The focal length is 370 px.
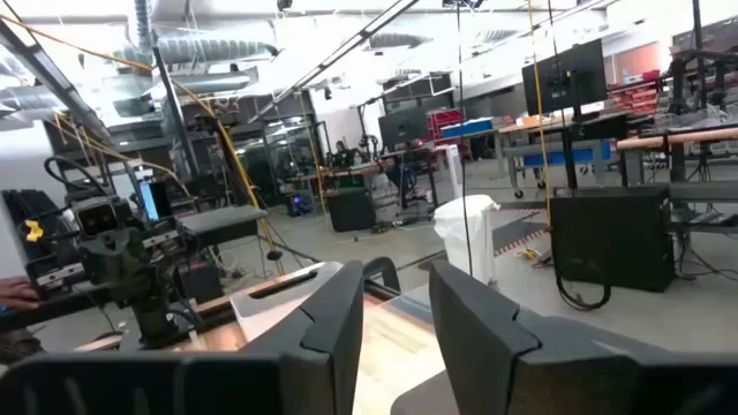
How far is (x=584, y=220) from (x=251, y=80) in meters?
4.219

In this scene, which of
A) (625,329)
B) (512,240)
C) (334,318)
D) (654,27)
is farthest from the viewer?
(654,27)

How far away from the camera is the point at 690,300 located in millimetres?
1853

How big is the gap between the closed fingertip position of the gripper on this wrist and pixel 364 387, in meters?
0.383

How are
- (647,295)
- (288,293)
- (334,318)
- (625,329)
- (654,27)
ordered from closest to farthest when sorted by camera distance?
(334,318), (288,293), (625,329), (647,295), (654,27)

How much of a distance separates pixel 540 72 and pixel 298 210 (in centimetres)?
377.1

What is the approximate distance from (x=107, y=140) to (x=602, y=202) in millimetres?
5111

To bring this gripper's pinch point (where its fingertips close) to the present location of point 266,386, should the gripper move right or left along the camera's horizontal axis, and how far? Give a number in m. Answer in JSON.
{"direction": "left", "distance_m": 0.020}

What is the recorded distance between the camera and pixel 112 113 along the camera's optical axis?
4.573m

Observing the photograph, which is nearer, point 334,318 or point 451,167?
point 334,318

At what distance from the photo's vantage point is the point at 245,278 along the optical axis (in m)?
3.468

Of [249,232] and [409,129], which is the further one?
[409,129]

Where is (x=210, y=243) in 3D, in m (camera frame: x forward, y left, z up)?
(1.091, 0.454, -0.103)

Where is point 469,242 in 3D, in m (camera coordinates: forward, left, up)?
(2.275, -0.626, -0.208)

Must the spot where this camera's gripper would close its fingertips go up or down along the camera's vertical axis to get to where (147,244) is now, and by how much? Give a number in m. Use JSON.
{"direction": "down", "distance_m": 0.036}

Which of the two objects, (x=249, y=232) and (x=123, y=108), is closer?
(x=249, y=232)

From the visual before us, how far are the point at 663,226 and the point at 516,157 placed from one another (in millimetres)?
2833

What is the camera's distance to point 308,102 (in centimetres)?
517.5

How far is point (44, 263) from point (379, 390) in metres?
0.469

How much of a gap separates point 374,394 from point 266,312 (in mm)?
363

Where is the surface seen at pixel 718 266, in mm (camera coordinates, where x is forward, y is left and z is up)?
(2094, -1983, -329)

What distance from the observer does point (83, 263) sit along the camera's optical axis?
0.492 m

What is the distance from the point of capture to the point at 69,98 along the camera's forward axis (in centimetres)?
360.0

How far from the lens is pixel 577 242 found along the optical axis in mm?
2158

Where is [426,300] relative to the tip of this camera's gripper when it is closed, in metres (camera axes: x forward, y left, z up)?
(0.499, -0.086, -0.130)

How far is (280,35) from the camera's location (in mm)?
4345

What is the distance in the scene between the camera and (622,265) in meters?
2.043
